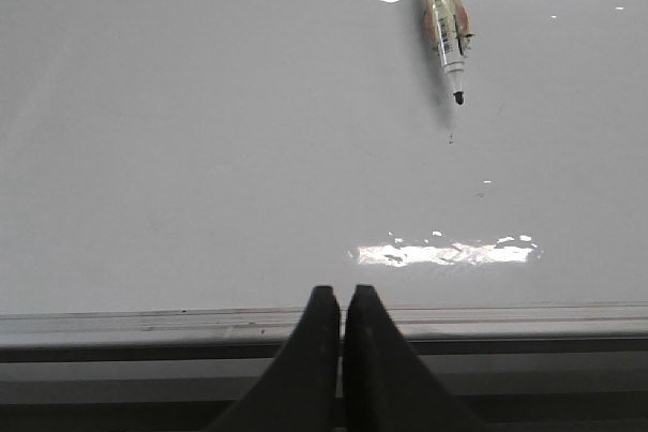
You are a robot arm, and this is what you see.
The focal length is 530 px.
Prompt: How far should I advance the hand so its fingertips are level with the marker near (446,20)?
[A] 0.26 m [B] 0.08 m [C] 0.15 m
Response: [A] 0.26 m

Prompt: How far laterally do the gripper fingers have to travel to be aligned with the marker near (446,20)?
[A] 0.07 m to the right [B] 0.07 m to the left
Response: [A] 0.07 m to the right

Prompt: which way in the cam pic up or down so the jaws face the marker near (446,20)
[A] down [B] up
Response: [B] up

